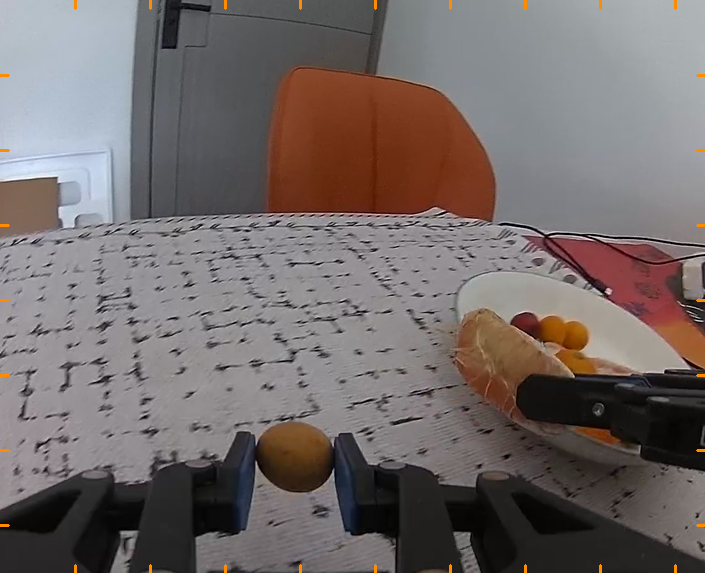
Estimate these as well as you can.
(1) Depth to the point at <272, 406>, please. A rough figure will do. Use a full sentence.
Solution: The image puts the point at <272, 406> at a depth of 24 cm.
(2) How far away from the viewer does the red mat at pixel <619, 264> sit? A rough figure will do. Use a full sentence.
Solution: The estimated depth of the red mat at pixel <619, 264> from the camera is 63 cm.
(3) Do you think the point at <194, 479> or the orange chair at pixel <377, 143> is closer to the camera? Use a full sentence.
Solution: In the comparison between the point at <194, 479> and the orange chair at pixel <377, 143>, the closer to the camera is the point at <194, 479>.
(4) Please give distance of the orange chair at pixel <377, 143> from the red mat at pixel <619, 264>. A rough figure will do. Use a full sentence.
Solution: The 3D distance between the orange chair at pixel <377, 143> and the red mat at pixel <619, 264> comes to 46 cm.
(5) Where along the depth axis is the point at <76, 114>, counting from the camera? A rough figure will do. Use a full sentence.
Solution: The camera sees the point at <76, 114> at a depth of 129 cm.
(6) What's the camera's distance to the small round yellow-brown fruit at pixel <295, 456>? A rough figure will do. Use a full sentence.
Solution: The z-distance from the camera to the small round yellow-brown fruit at pixel <295, 456> is 13 cm.
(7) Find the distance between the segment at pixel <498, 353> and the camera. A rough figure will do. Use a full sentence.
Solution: The distance from the camera to the segment at pixel <498, 353> is 19 cm.
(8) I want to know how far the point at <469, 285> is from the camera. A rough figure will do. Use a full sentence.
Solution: The distance between the camera and the point at <469, 285> comes out to 33 cm.
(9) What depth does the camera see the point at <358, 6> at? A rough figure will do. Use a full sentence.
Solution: The point at <358, 6> sits 155 cm from the camera.
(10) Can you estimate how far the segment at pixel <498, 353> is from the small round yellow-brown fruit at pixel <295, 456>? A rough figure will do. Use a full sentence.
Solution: The segment joining the small round yellow-brown fruit at pixel <295, 456> and the segment at pixel <498, 353> has a length of 11 cm.
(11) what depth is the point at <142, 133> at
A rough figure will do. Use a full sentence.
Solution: The point at <142, 133> is at a depth of 142 cm.
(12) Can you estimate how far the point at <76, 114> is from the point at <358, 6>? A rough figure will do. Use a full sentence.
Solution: The Euclidean distance from the point at <358, 6> to the point at <76, 114> measures 107 cm.
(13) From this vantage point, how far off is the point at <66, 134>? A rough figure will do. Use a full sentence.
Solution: The image puts the point at <66, 134> at a depth of 130 cm.
